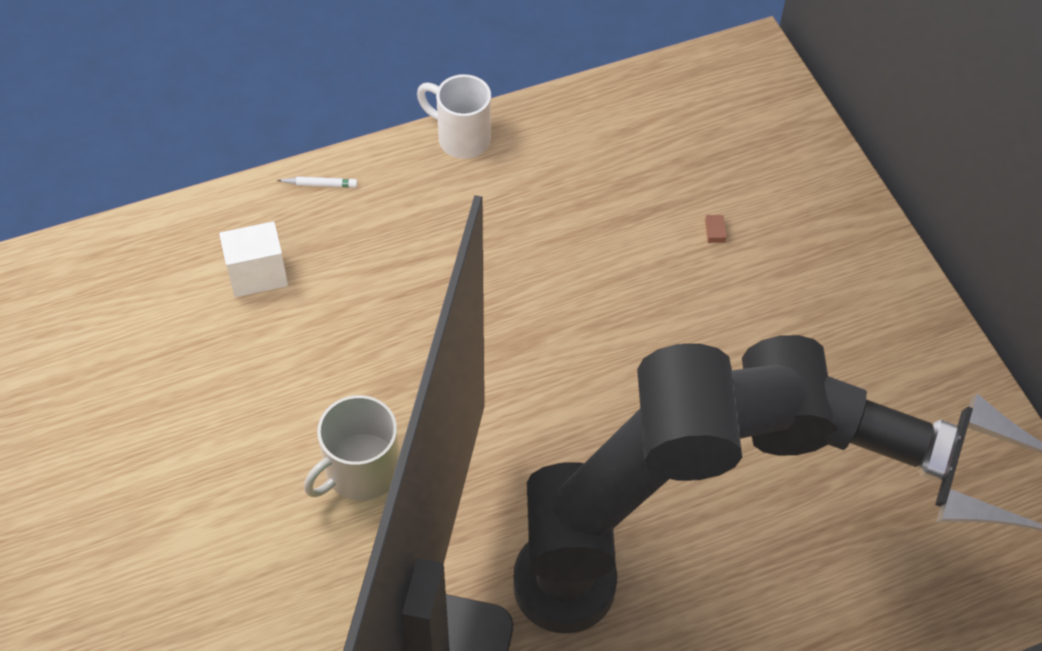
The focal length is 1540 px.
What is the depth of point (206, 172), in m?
3.070
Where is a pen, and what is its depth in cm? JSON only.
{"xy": [321, 181], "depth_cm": 196.2}
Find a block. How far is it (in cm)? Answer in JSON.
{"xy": [715, 229], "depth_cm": 192.9}
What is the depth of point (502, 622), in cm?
164.2
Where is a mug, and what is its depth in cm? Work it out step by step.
Position in the image: (461, 115)
Edge pixels: (450, 78), (469, 158)
Size in the image = sqrt((469 - 450)^2 + (158 - 78)^2) = 82 px
Actual size: about 10.5 cm
Distance = focal length * actual size / size in the image = 1540 * 10.5 / 82 = 197.2 cm
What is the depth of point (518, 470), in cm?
175.2
